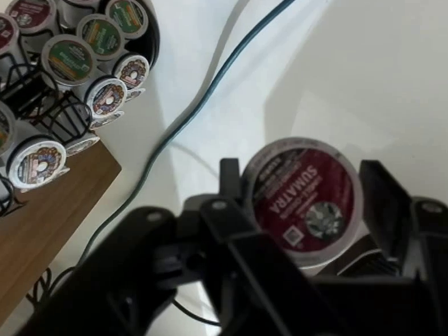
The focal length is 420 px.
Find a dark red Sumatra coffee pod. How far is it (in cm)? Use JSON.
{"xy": [303, 195], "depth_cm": 15.7}
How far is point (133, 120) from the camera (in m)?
0.625
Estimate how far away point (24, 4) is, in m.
0.391
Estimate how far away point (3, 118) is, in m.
0.311
